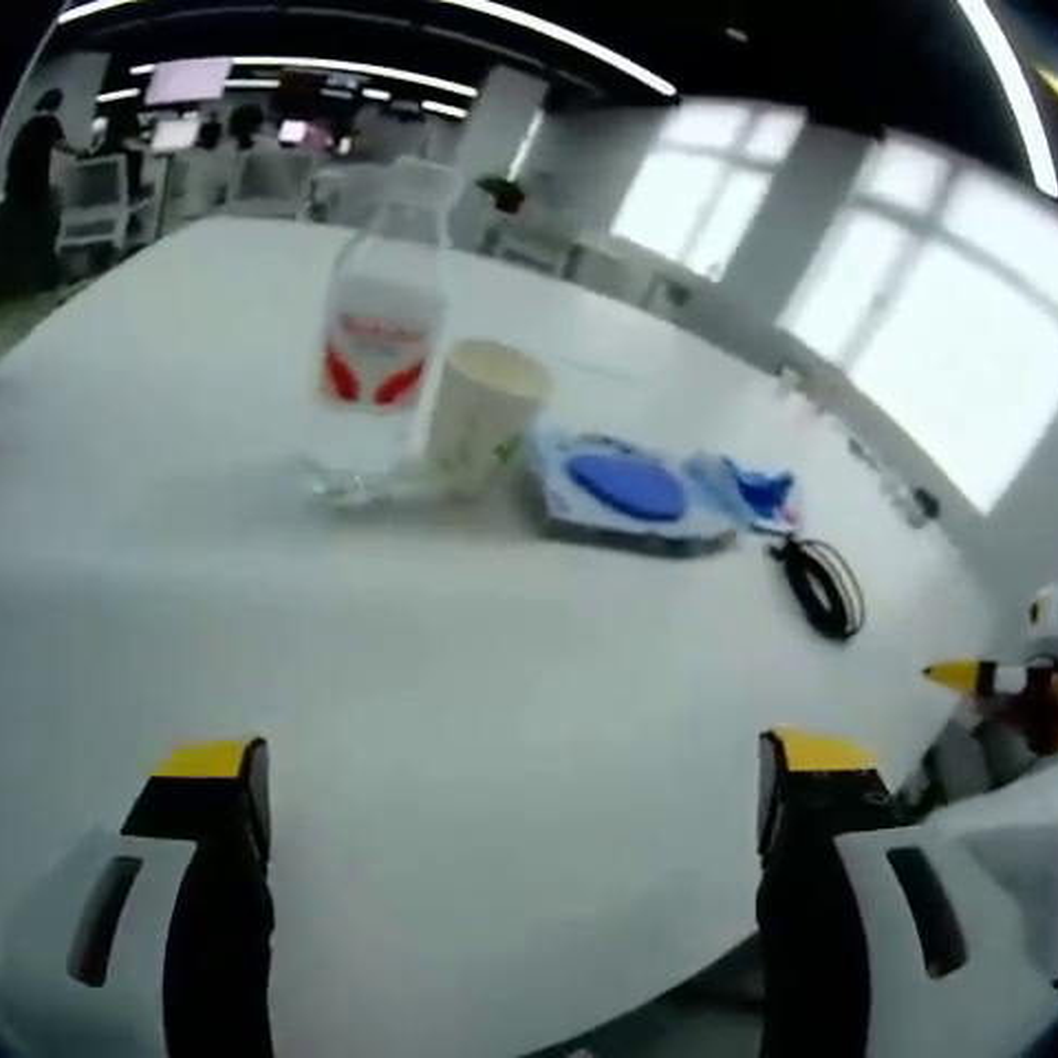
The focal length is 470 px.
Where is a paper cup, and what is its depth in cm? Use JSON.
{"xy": [470, 397], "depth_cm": 23.2}
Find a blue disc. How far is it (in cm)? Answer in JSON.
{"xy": [633, 486], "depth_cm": 34.8}
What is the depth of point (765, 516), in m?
0.439
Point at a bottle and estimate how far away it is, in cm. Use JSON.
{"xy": [389, 298], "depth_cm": 17.1}
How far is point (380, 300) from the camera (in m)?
0.170
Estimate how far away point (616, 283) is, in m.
2.930
